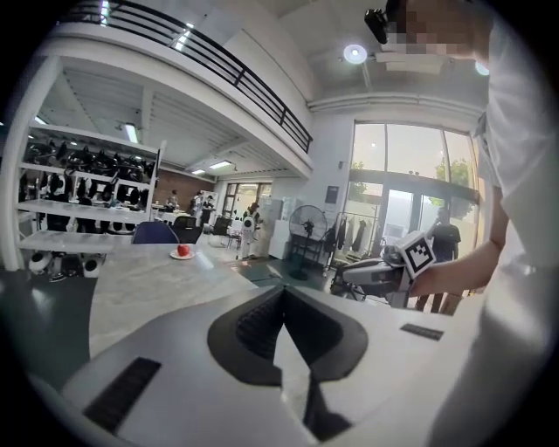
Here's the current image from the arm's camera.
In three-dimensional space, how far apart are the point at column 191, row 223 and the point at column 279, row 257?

About 2.25 m apart.

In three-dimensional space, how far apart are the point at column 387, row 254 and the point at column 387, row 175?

About 3.48 m apart.

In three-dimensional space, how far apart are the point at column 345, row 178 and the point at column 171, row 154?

About 5.37 m apart.

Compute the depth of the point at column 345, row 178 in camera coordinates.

Approximately 2.99 m.

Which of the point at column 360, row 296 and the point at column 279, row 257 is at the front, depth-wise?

The point at column 360, row 296 sits closer.

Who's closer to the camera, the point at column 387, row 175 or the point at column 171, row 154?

The nearer one is the point at column 387, row 175.

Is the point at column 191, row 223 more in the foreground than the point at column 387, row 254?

No

